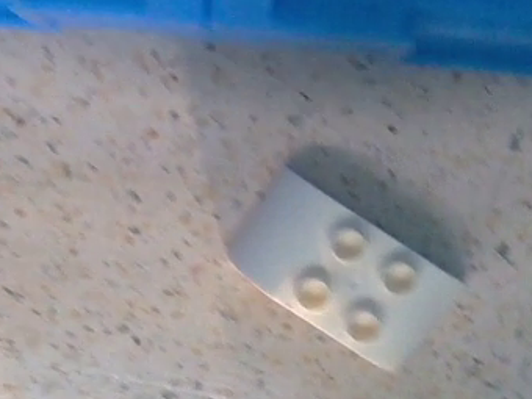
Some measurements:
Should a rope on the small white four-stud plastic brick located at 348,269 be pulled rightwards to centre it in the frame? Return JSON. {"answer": "no"}
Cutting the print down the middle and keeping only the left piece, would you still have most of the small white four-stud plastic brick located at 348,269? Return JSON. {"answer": "no"}
